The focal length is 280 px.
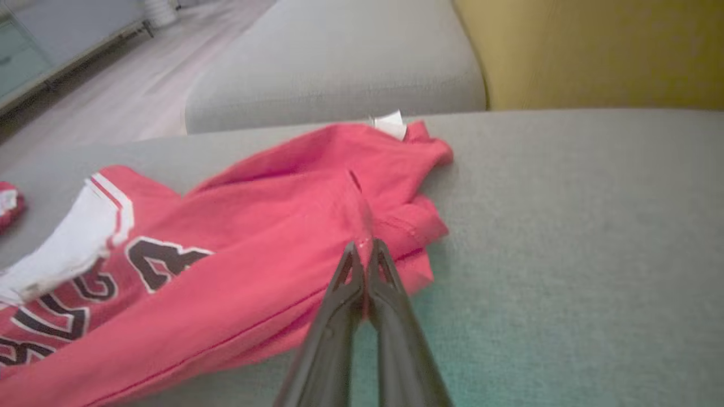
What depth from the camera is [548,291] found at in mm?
152

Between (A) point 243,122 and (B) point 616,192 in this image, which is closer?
(B) point 616,192

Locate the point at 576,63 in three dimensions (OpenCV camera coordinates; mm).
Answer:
(263, -199, 330)

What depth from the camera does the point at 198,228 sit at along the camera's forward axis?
0.176 meters

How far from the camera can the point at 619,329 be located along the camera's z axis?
5.36 inches

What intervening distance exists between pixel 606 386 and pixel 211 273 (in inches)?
7.55

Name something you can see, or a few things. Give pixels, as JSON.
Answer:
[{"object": "white label", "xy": [391, 124]}]

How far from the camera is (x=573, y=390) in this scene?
123 millimetres

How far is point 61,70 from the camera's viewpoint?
169.8 centimetres

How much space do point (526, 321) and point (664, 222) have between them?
0.407 feet

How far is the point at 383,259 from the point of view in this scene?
9.4cm

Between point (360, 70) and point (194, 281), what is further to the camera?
point (360, 70)

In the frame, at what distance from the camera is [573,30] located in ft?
1.009

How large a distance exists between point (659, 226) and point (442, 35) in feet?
1.603

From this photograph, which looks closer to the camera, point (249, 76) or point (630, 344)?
point (630, 344)

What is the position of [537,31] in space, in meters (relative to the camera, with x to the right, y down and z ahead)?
(0.215, -0.239, 0.331)

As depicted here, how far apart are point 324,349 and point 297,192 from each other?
14.2 centimetres

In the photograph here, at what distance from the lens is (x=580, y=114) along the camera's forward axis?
0.901 feet
